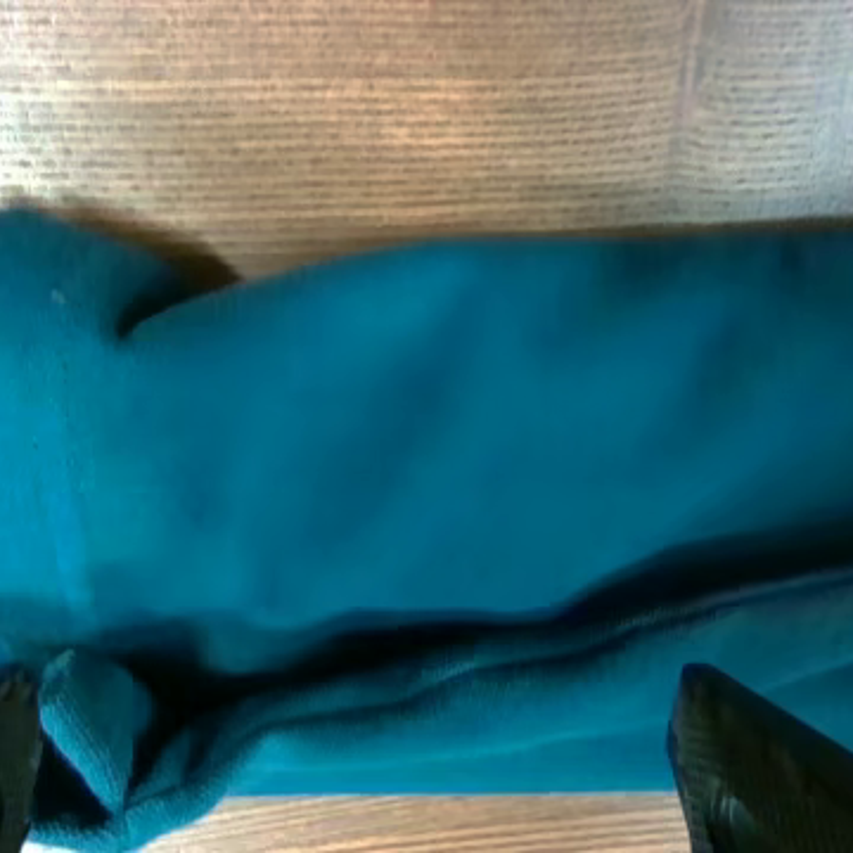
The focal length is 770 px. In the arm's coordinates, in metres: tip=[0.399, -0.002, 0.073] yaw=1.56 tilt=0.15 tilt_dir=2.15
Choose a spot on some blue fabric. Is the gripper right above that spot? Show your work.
Blue fabric: pixel (356, 508)
Where the gripper would land: (320, 493)
Error right in the image ≈ 0.007 m
Error up in the image ≈ -0.004 m
Image right, in the arm's axes = (cos(yaw), sin(yaw)) = (cos(1.56), sin(1.56)) = (0.011, 1.000)
Image up, in the arm's axes = (-sin(yaw), cos(yaw)) = (-1.000, 0.011)
Move = error right × image right + error up × image up = 0.007 × (0.011, 1.000) + (-0.004) × (-1.000, 0.011) = (0.004, 0.007) m
New position = tip + move = (0.399, -0.002) + (0.004, 0.007) = (0.403, 0.005) m
Distance to move = √(0.004² + 0.007²) = 0.008 m
Lined up (within 0.02 m)? 0.008 < 0.02, so yes
